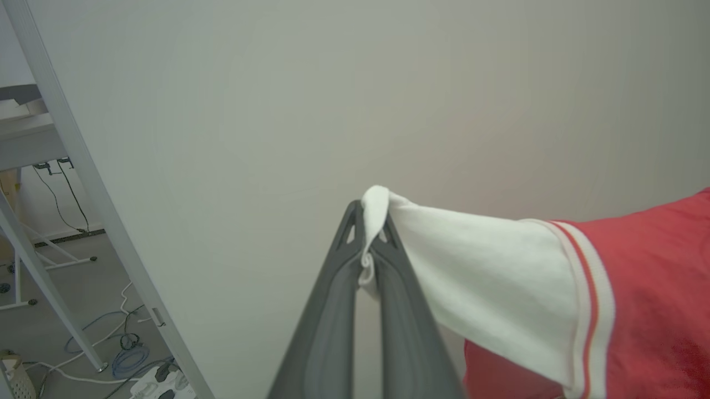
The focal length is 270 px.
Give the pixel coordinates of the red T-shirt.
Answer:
[654,288]

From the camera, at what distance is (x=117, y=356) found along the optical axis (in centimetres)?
82.9

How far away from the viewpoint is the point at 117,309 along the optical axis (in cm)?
107.0

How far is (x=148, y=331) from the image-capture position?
92.3cm

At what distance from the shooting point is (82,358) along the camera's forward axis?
835mm

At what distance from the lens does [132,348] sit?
2.785ft

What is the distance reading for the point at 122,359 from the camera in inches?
32.05
